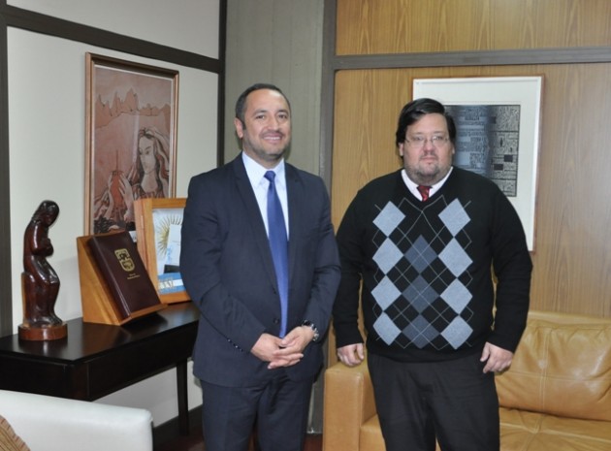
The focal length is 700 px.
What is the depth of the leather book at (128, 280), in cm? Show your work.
Edges: (103, 234), (138, 312)
True size ≈ 34.9 cm
Size in pixels = √((138 - 103)² + (312 - 234)²) = 85 px
Distance from the camera = focal length · true size / size in pixels = 700 · 34.9 / 85 = 287.4 cm
